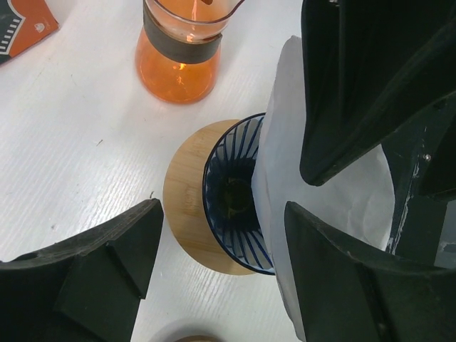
To line up with the orange filter box near (27, 21), the gripper must shift left.
The gripper's remaining advance to be level with the orange filter box near (27, 21) is 178 mm.
